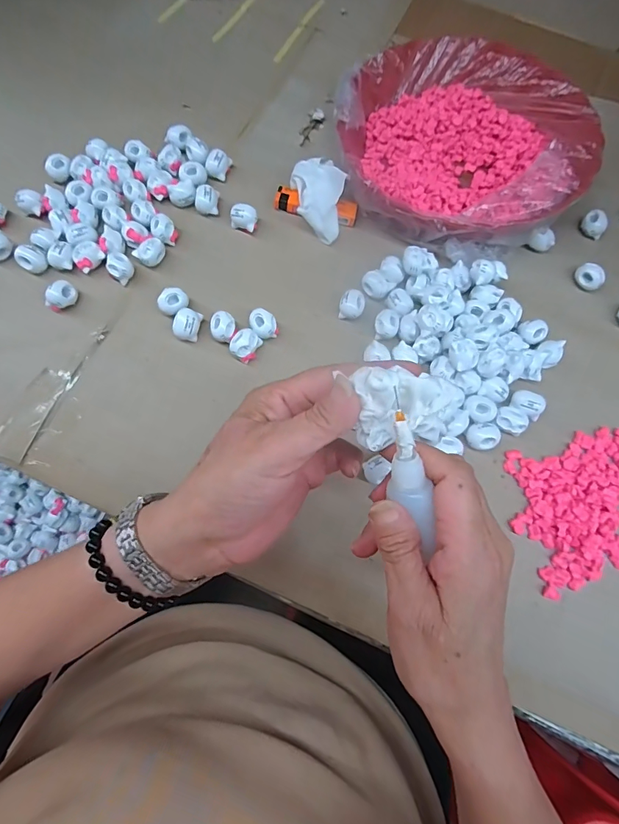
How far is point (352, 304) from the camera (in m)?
0.362
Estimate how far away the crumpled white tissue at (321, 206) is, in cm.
40.2
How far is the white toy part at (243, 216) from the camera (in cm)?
39.4
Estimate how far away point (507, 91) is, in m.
0.389
